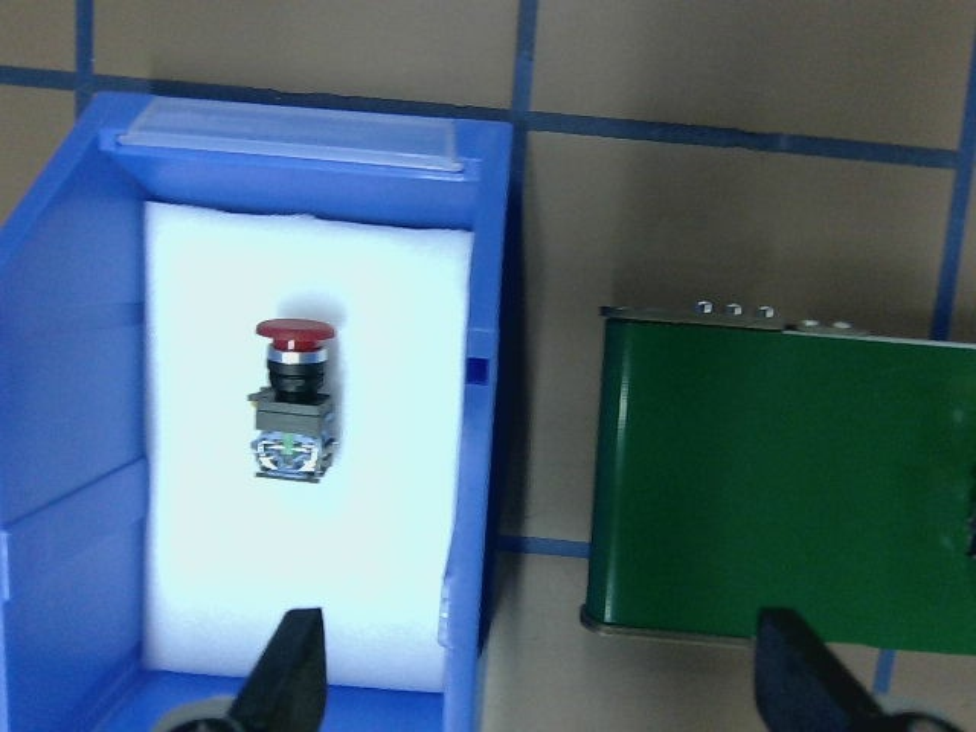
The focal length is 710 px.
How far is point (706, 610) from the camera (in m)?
0.340
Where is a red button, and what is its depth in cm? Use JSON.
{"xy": [293, 334], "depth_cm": 36.4}
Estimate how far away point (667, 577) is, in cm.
34.0
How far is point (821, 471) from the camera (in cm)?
32.9
